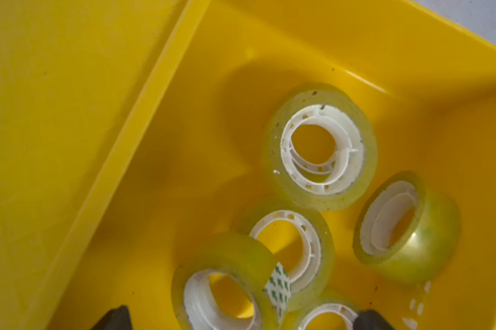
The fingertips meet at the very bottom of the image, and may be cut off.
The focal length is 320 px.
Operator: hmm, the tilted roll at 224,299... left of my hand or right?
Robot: That's left.
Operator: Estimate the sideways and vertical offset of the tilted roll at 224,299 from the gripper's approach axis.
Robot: Shift 1.0 cm left and 4.1 cm down.
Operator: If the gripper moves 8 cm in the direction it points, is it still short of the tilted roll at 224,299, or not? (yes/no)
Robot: no
